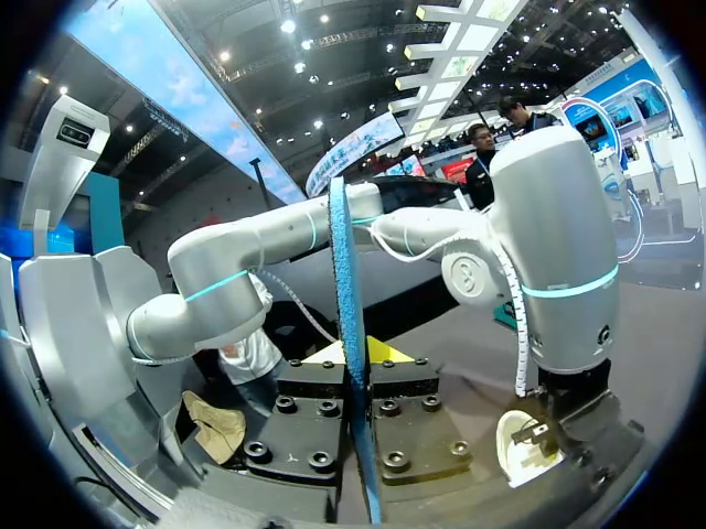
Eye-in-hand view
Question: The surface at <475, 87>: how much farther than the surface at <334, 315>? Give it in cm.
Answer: 258 cm

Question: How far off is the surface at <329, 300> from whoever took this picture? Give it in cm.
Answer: 265 cm

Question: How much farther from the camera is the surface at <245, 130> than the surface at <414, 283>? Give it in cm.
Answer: 203 cm

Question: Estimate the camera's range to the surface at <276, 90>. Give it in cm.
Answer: 416 cm

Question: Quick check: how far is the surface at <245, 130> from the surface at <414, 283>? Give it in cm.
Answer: 528 cm

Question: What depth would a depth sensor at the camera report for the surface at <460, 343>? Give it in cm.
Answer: 68 cm

